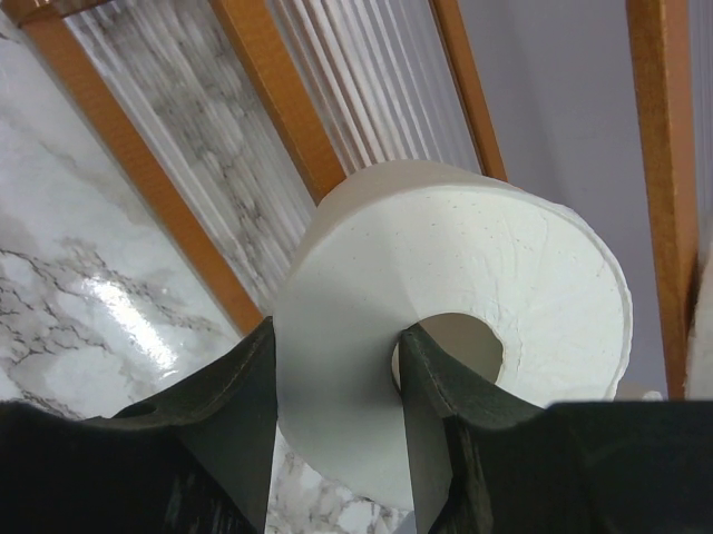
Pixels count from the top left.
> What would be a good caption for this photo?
A black gripper holds a white paper roll beside a marbled surface and brown-framed panels.
> Which is nearest the camera out of the surface at x=499, y=241 and the surface at x=115, y=235?
The surface at x=499, y=241.
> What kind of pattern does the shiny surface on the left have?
Grey marble-like veins on white
> How far do you reckon the surface at x=499, y=241 is from the surface at x=421, y=249? No need to be exact.
0.02 meters.
> I wonder if the surface at x=293, y=354 is further away from the camera than the surface at x=144, y=155.
No.
> Range to the white roll at pixel x=446, y=289? No need to be exact.
0.13 meters.
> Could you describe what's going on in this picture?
Two black gripper fingers are at a roll of white paper, with one finger at the hole in its middle. Behind it are orange-brown strips that look like wooden framing, along with clear ribbed panels. A shiny white surface with grey marbling shows on the left and below.
